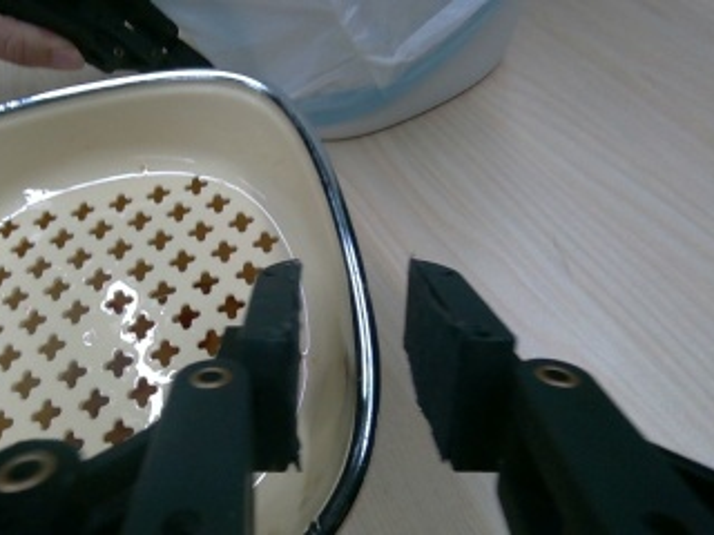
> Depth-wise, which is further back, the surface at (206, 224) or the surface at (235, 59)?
The surface at (235, 59)
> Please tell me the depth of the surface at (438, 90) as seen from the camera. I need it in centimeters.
Approx. 29.5 centimetres
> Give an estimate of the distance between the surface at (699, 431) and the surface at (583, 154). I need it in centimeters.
Approx. 15.5 centimetres
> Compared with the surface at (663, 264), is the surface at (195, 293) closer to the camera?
Yep
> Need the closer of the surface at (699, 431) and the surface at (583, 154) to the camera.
The surface at (699, 431)
